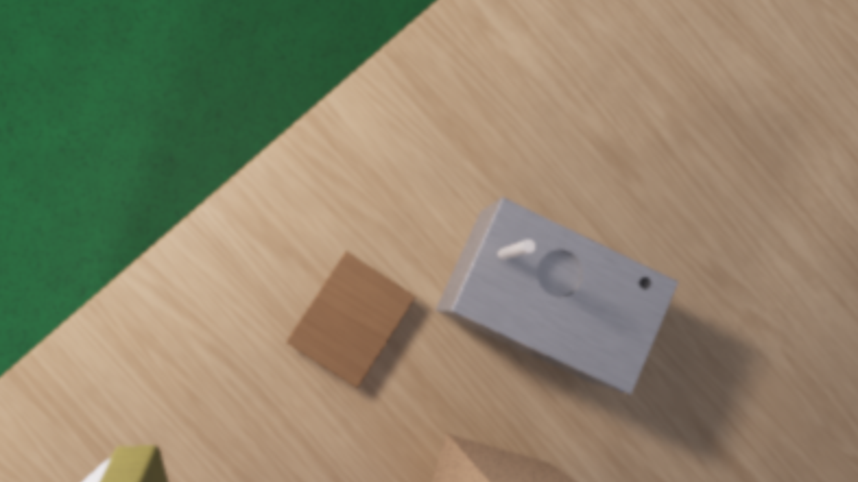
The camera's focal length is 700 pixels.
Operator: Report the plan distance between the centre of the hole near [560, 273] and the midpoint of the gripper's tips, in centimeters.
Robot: 10.5cm
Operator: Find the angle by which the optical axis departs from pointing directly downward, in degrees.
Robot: 9 degrees
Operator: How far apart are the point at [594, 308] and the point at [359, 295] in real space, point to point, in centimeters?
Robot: 13.7cm
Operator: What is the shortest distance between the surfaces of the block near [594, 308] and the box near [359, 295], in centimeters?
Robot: 1.6cm
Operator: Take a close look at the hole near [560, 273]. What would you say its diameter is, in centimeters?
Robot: 2.6cm
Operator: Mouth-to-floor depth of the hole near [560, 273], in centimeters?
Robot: 0.7cm
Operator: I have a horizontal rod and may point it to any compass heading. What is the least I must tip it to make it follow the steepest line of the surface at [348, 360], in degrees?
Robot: 0 degrees
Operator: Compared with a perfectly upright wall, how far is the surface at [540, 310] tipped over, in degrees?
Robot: 90 degrees
